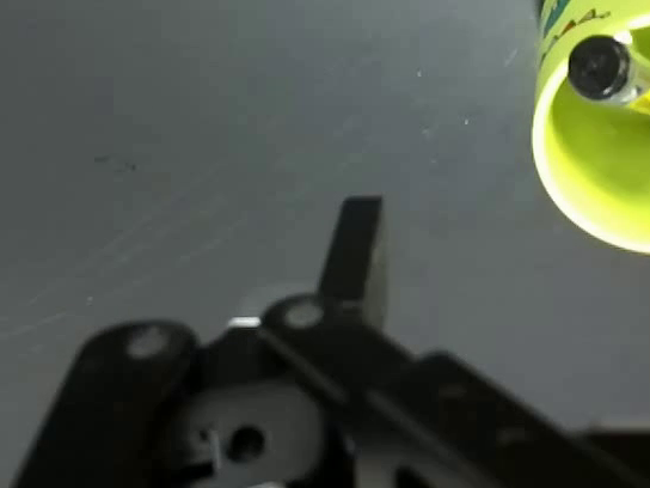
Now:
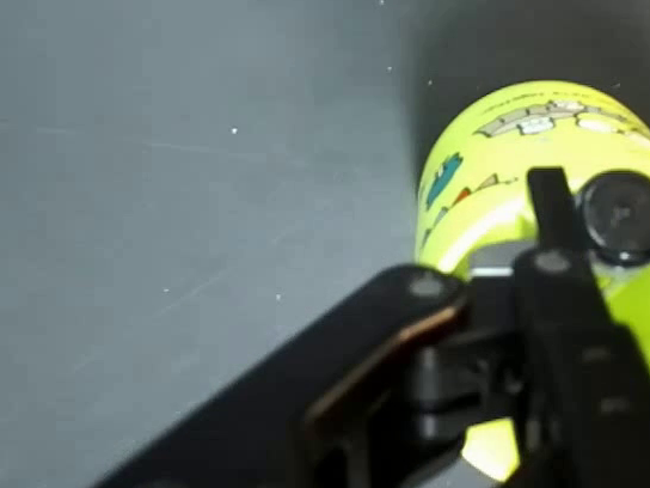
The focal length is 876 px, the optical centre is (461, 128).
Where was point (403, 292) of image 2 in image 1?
on the gripper
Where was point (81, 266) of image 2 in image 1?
[266, 45]
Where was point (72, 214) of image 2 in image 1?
[258, 4]
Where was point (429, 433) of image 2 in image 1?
on the gripper
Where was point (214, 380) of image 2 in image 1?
[369, 140]
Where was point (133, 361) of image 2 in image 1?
[307, 122]
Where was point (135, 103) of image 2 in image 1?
out of view
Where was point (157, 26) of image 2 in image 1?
out of view
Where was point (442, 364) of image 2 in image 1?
on the gripper
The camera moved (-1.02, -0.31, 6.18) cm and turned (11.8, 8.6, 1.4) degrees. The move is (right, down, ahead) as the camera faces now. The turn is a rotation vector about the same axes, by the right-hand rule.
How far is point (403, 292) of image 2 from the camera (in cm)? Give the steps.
Match in image 1: it moves with the camera, so can't triangulate
Depth ≈ 11.7 cm
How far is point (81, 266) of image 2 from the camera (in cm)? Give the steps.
Match in image 1: (266, 45)
Lens distortion: small
Corrected for the turn = (266, 45) rotated by (-11.8, -8.6, -1.4) degrees = (121, 233)
Disparity in x = 121 − 81 = 40 px
Pixels from centre = 121 − 461 = -340 px
Depth = (focal length × move right − pixels from centre × move ahead) ÷ disparity = (876 × (-1.02) − (-340) × 6.18) ÷ 40 = (-893.52 − (-2101.2)) ÷ 40 = 1207.68 ÷ 40 = 30.2 cm
